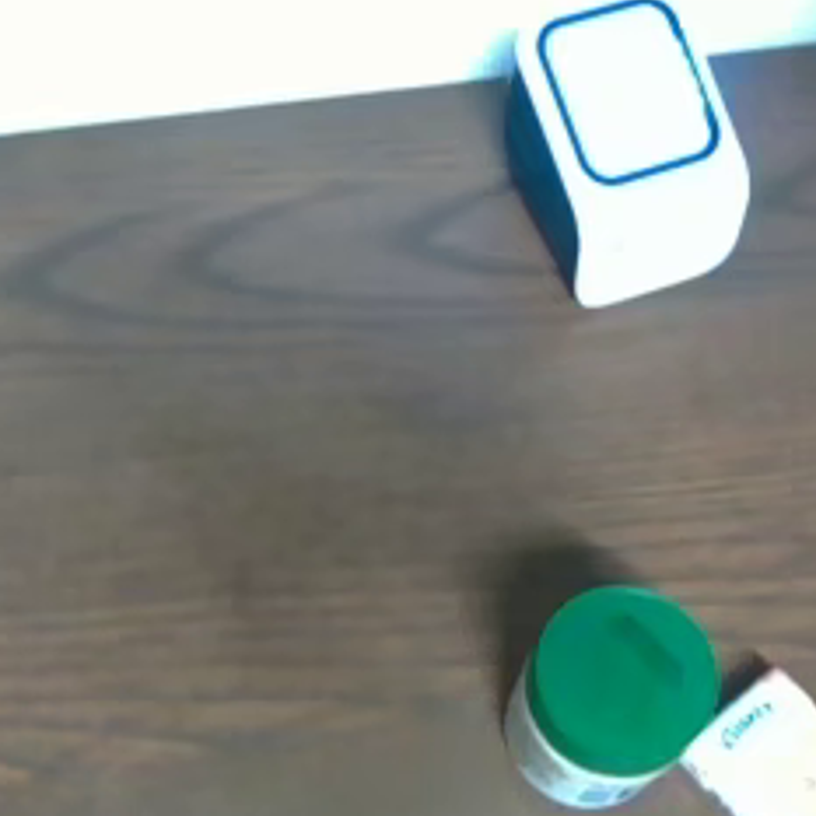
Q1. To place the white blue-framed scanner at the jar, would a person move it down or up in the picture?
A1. down

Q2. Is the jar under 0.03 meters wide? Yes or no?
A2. no

